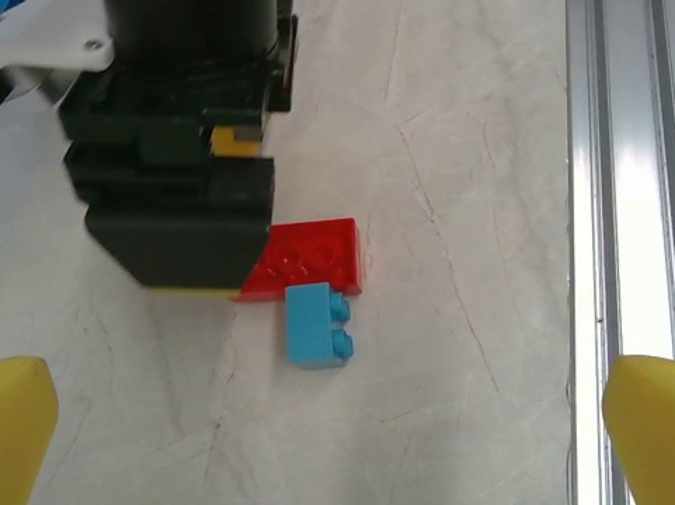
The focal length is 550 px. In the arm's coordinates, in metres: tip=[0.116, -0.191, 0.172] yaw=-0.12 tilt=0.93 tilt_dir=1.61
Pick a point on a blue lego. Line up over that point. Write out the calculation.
Blue lego: pixel (316, 324)
Where the gripper would land: (405, 424)
Offset right in the image ≈ -0.032 m
Offset up in the image ≈ 0.037 m
Image right, in the arm's axes = (cos(yaw), sin(yaw)) = (cos(-0.12), sin(-0.12)) = (0.993, -0.120)
Image up, in the arm's axes = (-sin(yaw), cos(yaw)) = (0.120, 0.993)
Move = offset right · image right + offset up · image up = -0.032 · (0.993, -0.120) + 0.037 · (0.120, 0.993) = (-0.027, 0.041) m
Goal = tip + move = (0.116, -0.191) + (-0.027, 0.041) = (0.089, -0.150) m
Distance to move = √((-0.027)² + 0.041²) = 0.049 m
Already lined up (within 0.02 m)? 0.049 ≥ 0.02, so no
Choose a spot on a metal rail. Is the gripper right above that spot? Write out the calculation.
Metal rail: pixel (670, 121)
Where the gripper would land: (405, 424)
Offset right in the image ≈ 0.138 m
Offset up in the image ≈ 0.131 m
Image right, in the arm's axes = (cos(yaw), sin(yaw)) = (cos(-0.12), sin(-0.12)) = (0.993, -0.120)
Image up, in the arm's axes = (-sin(yaw), cos(yaw)) = (0.120, 0.993)
Move = offset right · image right + offset up · image up = 0.138 · (0.993, -0.120) + 0.131 · (0.120, 0.993) = (0.153, 0.114) m
Goal = tip + move = (0.116, -0.191) + (0.153, 0.114) = (0.269, -0.077) m
Distance to move = √(0.153² + 0.114²) = 0.191 m
Lined up (within 0.02 m)? 0.191 ≥ 0.02, so no
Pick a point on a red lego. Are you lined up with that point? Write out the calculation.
Red lego: pixel (310, 258)
Where the gripper would land: (405, 424)
Offset right in the image ≈ -0.037 m
Offset up in the image ≈ 0.069 m
Image right, in the arm's axes = (cos(yaw), sin(yaw)) = (cos(-0.12), sin(-0.12)) = (0.993, -0.120)
Image up, in the arm's axes = (-sin(yaw), cos(yaw)) = (0.120, 0.993)
Move = offset right · image right + offset up · image up = -0.037 · (0.993, -0.120) + 0.069 · (0.120, 0.993) = (-0.028, 0.073) m
Goal = tip + move = (0.116, -0.191) + (-0.028, 0.073) = (0.088, -0.118) m
Distance to move = √((-0.028)² + 0.073²) = 0.078 m
Lined up (within 0.02 m)? 0.078 ≥ 0.02, so no
